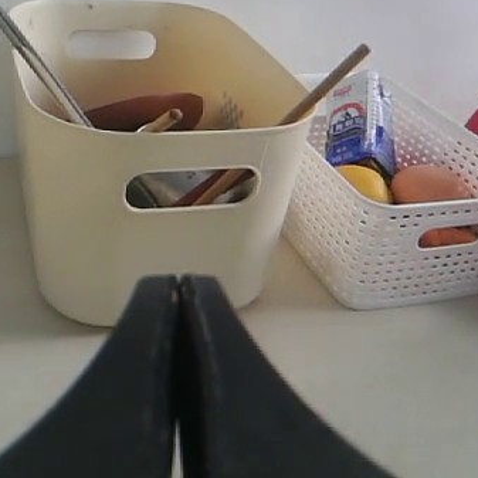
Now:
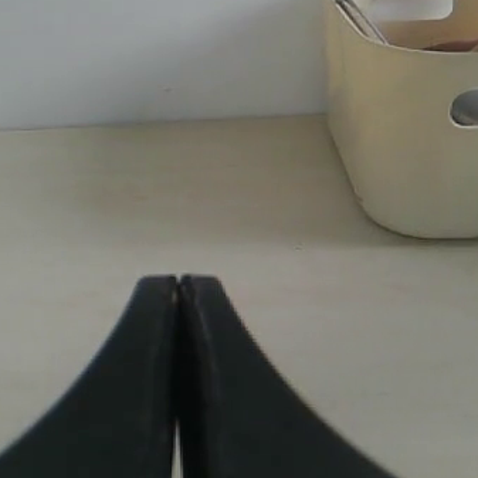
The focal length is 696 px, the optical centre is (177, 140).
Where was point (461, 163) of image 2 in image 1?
[140, 249]
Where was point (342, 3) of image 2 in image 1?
[21, 49]
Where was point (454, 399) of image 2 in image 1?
out of view
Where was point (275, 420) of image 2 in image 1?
on the gripper
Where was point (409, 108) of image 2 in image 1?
[81, 190]
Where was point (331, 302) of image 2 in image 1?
out of view
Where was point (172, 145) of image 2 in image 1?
out of view
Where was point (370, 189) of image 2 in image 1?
[47, 272]
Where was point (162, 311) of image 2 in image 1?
on the gripper
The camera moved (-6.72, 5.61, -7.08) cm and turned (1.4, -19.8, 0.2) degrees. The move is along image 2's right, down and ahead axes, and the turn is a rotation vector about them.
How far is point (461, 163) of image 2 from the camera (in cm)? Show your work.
Same point in image 1: (140, 249)
Lens distortion: small
Without the rotation = (140, 249) rotated by (-1.4, 19.8, -0.2) degrees = (387, 271)
Parallax in y = 271 − 163 = 108 px
Pixels from centre = 271 − 140 = 131 px
Depth = (focal length × move down − pixels from centre × move ahead) / parallax = (696 × 5.61 − 131 × (-7.08)) / 108 = (3904.56 − (-927.48)) / 108 = 4832.04 / 108 = 44.7 cm
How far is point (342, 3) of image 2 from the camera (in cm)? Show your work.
Same point in image 1: (21, 49)
Lens distortion: small
Without the rotation = (21, 49) rotated by (-1.4, 19.8, -0.2) degrees = (264, 68)
Parallax in x = 264 − 342 = -78 px
Pixels from centre = 264 − 177 = 87 px
Depth = (focal length × move right − pixels from centre × move ahead) / parallax = (696 × (-6.72) − 87 × (-7.08)) / (-78) = (-4677.12 − (-615.96)) / (-78) = -4061.16 / (-78) = 52.1 cm
